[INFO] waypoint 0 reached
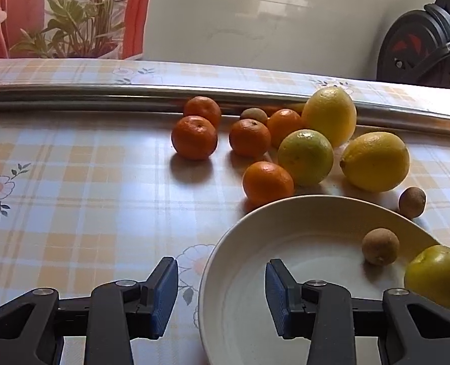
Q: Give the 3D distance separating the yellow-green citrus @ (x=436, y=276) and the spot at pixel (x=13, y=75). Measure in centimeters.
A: I get 48.6 cm.
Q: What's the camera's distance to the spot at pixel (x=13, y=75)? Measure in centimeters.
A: Its depth is about 40.5 cm.
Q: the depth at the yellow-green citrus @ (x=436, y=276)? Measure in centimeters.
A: Estimated at 20.6 cm.
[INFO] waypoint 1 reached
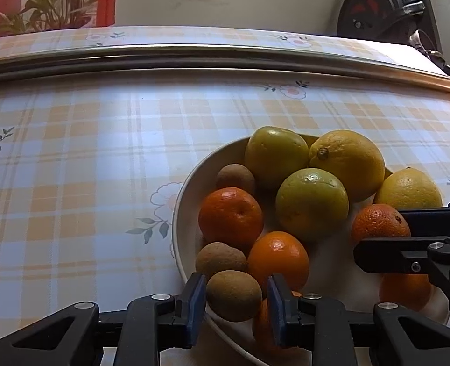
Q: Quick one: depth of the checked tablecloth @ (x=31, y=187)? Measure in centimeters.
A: Roughly 23.1 cm from the viewpoint.
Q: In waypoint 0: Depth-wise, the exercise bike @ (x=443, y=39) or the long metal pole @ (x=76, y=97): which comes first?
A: That's the long metal pole.
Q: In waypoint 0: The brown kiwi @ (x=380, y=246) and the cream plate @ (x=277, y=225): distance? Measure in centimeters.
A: The distance is about 7.5 cm.
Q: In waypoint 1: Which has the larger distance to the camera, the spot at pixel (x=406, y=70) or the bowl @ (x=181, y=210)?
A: The spot at pixel (x=406, y=70) is deeper.
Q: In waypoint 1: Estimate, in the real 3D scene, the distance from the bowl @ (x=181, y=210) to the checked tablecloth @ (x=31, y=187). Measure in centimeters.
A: Roughly 12.1 cm.
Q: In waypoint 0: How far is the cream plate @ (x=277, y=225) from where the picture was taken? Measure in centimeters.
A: It's about 25.5 cm away.
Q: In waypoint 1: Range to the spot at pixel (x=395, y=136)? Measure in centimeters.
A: About 35.4 cm.
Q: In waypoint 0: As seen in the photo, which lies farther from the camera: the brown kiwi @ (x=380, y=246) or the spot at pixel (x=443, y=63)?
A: That's the spot at pixel (x=443, y=63).
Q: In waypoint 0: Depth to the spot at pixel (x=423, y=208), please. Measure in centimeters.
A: It's roughly 30.1 cm from the lens.
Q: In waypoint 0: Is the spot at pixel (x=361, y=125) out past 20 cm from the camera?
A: yep
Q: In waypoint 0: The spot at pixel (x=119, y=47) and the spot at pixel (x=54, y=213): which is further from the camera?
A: Farther: the spot at pixel (x=119, y=47)
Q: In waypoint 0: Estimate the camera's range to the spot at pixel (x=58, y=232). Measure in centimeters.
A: The depth is 24.0 cm.
